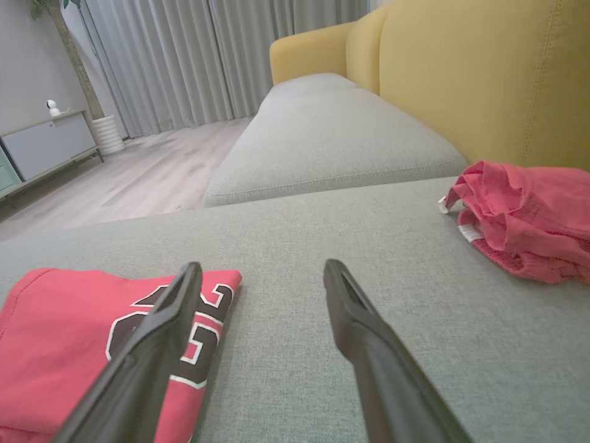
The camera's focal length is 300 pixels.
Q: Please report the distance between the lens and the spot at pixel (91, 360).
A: Roughly 7.2 inches
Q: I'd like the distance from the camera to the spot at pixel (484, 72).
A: Roughly 23.3 inches
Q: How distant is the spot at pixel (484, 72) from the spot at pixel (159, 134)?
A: Roughly 148.0 inches
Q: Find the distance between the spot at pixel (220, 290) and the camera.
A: Roughly 9.2 inches
